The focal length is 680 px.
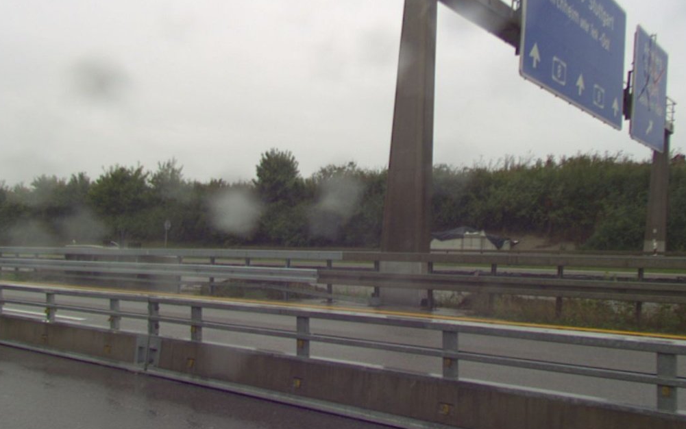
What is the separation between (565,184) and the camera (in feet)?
129

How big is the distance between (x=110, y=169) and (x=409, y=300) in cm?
5361

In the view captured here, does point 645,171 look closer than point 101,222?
Yes

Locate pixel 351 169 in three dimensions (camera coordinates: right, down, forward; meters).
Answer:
(0.57, -3.11, 49.37)

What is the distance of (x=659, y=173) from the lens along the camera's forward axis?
34.1m

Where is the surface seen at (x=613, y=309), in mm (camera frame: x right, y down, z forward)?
(4658, 1608, 12141)

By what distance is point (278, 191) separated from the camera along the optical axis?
172ft

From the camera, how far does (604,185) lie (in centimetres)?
3790

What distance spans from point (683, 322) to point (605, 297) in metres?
1.18

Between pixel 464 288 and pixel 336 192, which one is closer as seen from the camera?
pixel 464 288

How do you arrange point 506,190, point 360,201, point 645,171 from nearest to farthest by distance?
point 645,171, point 506,190, point 360,201

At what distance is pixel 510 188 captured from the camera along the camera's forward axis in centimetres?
4256

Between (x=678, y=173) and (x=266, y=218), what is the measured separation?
2733 centimetres

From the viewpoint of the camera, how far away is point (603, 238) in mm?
36054

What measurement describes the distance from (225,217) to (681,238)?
32.5 meters

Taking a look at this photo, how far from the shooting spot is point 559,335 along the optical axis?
10348 millimetres

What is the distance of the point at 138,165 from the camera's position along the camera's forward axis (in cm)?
6514

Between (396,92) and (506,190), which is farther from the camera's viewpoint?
(506,190)

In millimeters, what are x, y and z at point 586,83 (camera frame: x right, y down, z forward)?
(7771, -4074, 22561)

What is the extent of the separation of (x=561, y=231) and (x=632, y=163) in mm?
6749

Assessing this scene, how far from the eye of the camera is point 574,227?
127ft

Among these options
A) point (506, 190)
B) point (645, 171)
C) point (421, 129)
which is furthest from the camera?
point (506, 190)

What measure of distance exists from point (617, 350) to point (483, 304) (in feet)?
14.2
